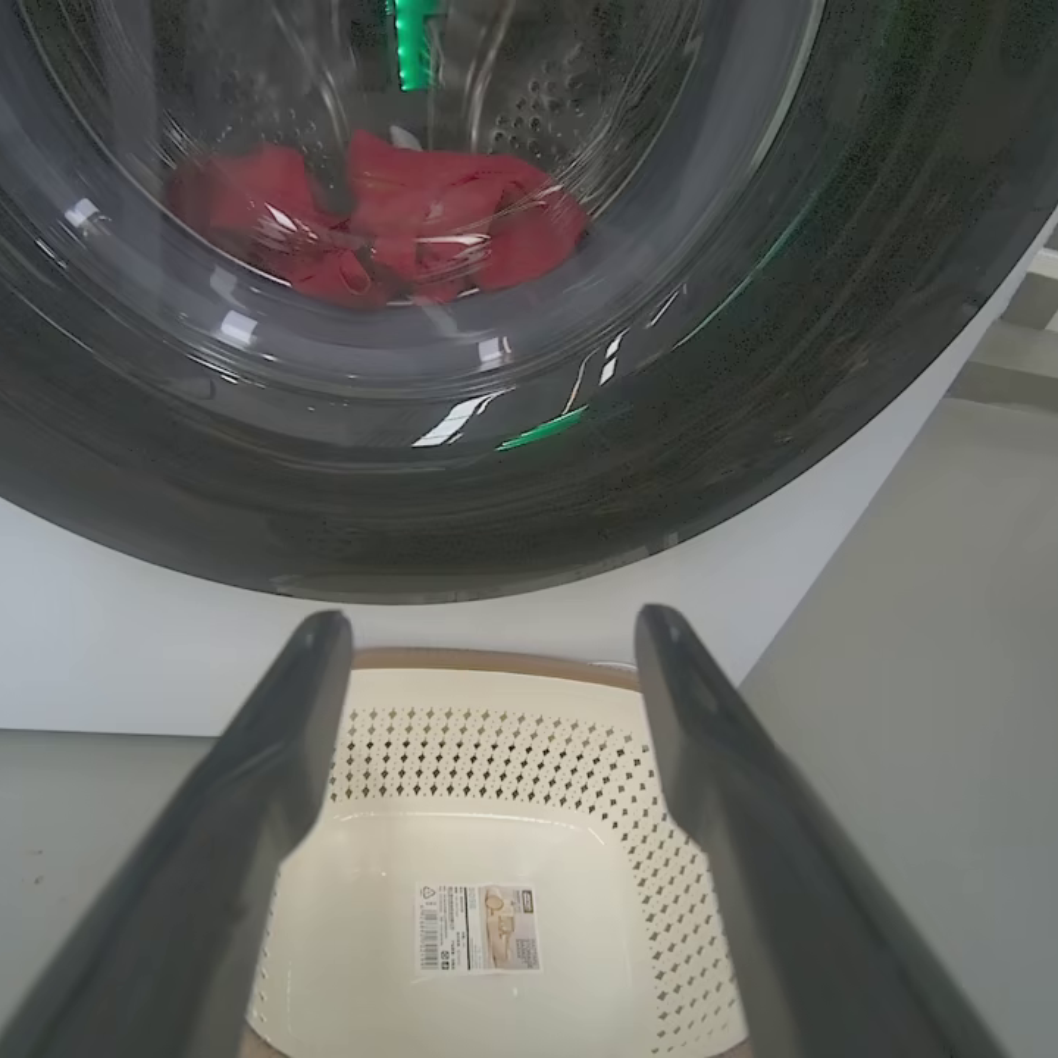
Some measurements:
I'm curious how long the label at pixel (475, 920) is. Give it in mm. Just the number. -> 84
